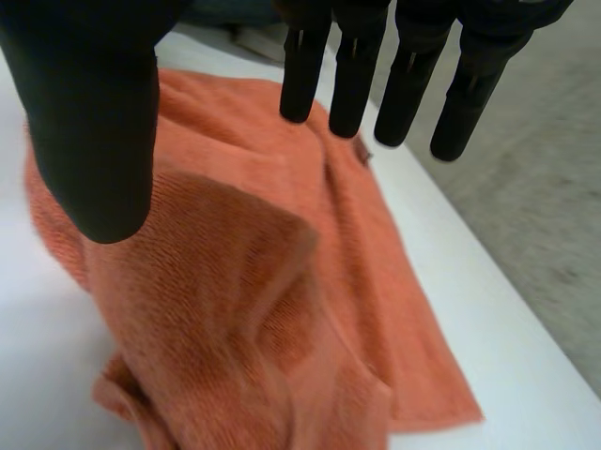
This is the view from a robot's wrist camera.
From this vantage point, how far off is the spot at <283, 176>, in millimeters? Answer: The spot at <283, 176> has a depth from the camera of 330 mm.
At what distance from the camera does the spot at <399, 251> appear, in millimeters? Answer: The spot at <399, 251> is at a depth of 402 mm.
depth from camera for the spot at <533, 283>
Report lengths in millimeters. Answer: From where the picture was taken, the spot at <533, 283> is about 572 mm away.
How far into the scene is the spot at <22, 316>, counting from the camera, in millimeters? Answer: By my estimate, the spot at <22, 316> is 183 mm from the camera.
